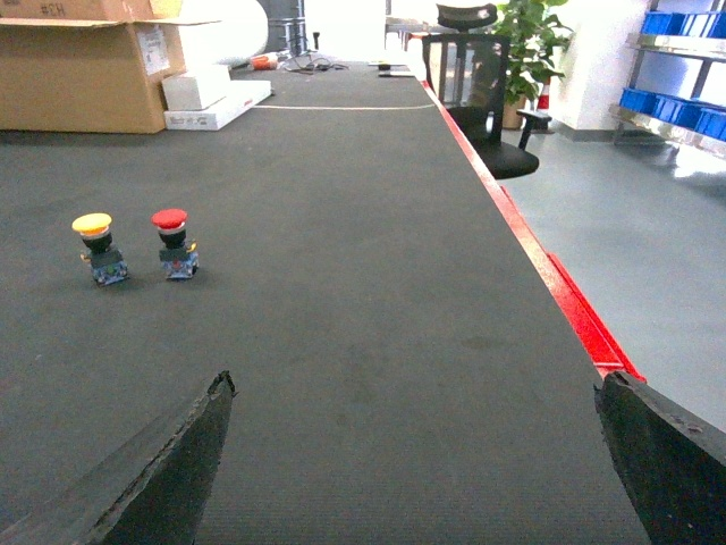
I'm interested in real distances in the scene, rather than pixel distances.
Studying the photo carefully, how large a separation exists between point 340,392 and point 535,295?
26.6 centimetres

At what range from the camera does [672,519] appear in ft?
0.26

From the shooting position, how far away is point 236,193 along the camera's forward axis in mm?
803

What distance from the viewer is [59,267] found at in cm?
56.5

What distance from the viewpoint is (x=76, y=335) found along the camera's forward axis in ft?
1.49

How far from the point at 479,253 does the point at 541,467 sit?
33.5 centimetres

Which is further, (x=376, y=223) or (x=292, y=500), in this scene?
(x=376, y=223)

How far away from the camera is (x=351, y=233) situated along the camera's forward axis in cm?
66.7

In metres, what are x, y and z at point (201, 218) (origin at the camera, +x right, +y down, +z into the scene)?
(-0.263, -0.099, 0.704)

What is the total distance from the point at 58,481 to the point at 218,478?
11.0 cm

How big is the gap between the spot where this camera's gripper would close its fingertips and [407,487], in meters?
0.25

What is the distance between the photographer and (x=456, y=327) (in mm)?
473

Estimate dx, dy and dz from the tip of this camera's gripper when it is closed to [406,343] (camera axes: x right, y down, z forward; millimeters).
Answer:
(26, 37, 348)

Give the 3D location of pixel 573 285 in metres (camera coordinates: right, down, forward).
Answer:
(0.244, 0.004, 0.550)

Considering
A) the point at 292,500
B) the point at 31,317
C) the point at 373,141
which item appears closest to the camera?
the point at 292,500

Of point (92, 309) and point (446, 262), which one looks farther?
point (446, 262)

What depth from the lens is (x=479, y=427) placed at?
1.192ft

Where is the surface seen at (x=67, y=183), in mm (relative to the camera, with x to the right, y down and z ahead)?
(-560, -183, 836)

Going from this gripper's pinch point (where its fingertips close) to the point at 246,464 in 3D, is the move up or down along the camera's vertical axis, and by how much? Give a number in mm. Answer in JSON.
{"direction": "down", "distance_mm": 111}

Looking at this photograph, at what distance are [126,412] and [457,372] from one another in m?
0.28

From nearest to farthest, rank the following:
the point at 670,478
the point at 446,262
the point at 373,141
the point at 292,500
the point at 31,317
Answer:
the point at 670,478 < the point at 292,500 < the point at 31,317 < the point at 446,262 < the point at 373,141

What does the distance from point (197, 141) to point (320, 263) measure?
27.02 inches

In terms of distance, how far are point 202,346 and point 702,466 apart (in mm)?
426

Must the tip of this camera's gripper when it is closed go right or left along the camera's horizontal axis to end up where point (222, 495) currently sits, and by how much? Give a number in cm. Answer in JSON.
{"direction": "left", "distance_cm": 11.2}

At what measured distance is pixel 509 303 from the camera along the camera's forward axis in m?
0.51

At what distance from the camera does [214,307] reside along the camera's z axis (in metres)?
0.50
